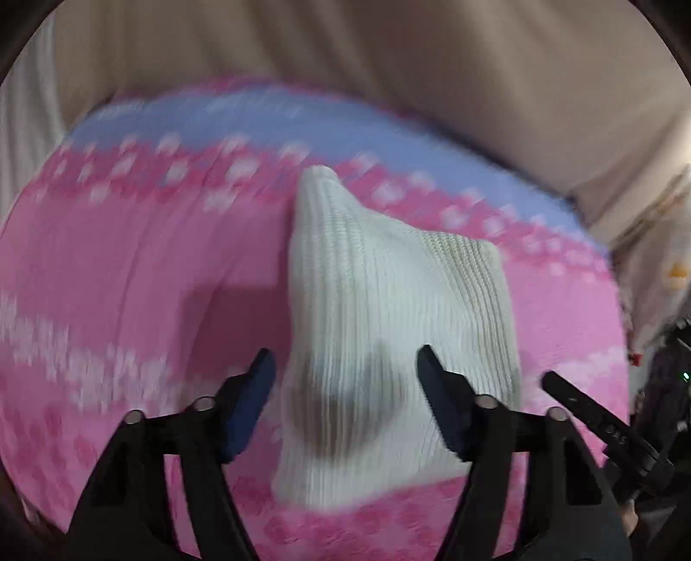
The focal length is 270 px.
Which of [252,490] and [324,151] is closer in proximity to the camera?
[252,490]

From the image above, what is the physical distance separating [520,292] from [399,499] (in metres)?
0.345

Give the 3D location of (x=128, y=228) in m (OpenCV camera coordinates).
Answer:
(-0.273, -0.067, 0.246)

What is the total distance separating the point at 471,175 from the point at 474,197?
5.8 cm

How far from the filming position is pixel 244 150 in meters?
0.331

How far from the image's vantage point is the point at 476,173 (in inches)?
17.12

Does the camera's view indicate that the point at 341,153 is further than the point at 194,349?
Yes

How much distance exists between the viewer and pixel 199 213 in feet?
0.935

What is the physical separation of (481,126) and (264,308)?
48.2cm

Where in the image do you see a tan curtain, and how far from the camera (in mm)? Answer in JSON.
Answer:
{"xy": [389, 64], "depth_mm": 325}

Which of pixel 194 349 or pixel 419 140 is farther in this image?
pixel 419 140

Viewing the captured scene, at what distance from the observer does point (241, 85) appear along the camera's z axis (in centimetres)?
39.4

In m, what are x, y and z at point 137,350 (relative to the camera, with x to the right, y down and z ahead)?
(-0.206, 0.068, 0.196)

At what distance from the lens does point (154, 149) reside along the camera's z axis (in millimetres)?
306

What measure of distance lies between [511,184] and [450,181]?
0.590ft

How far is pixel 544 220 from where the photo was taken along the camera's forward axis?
0.447m

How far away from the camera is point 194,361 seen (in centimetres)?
21.3

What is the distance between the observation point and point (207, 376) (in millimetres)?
212
